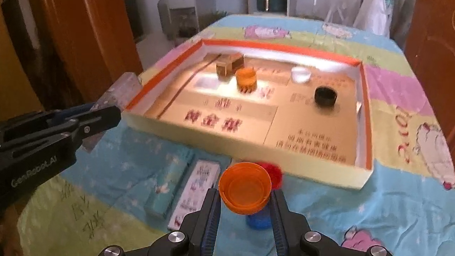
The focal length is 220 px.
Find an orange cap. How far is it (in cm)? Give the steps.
Location: (246, 186)
Opposite edges: (240, 162), (250, 214)
Apparent span = √((250 − 240)² + (214 − 162)²) = 53 px
True span ≈ 3.1 cm
Distance = focal length × true span ÷ apparent span = 220 × 3.1 ÷ 53 = 12.9 cm
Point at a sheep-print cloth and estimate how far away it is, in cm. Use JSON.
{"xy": [408, 209], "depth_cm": 16.8}
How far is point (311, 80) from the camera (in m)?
0.314
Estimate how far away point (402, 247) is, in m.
0.144
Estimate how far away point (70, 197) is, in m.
0.192
